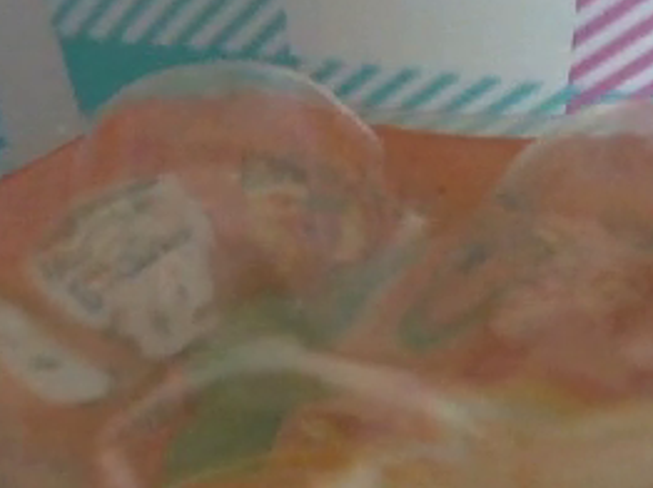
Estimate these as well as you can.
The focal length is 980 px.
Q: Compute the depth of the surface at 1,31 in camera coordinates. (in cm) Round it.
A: It's roughly 34cm from the lens.
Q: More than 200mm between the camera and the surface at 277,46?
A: Yes.
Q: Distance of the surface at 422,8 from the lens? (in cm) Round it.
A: The camera is 29cm from the surface at 422,8.
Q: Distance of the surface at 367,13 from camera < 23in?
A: Yes.
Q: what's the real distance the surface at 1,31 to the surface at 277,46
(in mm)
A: My estimate is 106mm.
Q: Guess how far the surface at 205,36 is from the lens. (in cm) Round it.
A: Roughly 32cm.
